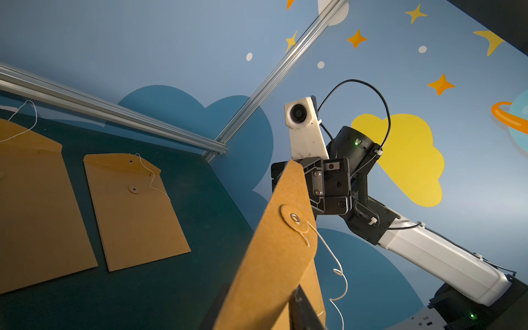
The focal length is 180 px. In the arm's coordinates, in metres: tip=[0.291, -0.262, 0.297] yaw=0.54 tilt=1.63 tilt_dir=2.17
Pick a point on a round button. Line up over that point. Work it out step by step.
Round button: at (294, 219)
Where the gripper would land: (260, 284)
Offset right in the image ≈ -0.003 m
Offset up in the image ≈ 0.020 m
Image right, in the arm's axes = (cos(yaw), sin(yaw)) = (cos(0.54), sin(0.54)) = (0.858, 0.514)
Image up, in the arm's axes = (-sin(yaw), cos(yaw)) = (-0.514, 0.858)
Move = offset right × image right + offset up × image up = -0.003 × (0.858, 0.514) + 0.020 × (-0.514, 0.858) = (-0.013, 0.016) m
Goal = tip + move = (0.291, -0.262) + (-0.013, 0.016) = (0.278, -0.246) m
Distance to move = √((-0.013)² + 0.016²) = 0.021 m
Lined up before moving (within 0.02 m)? 0.021 ≥ 0.02, so no
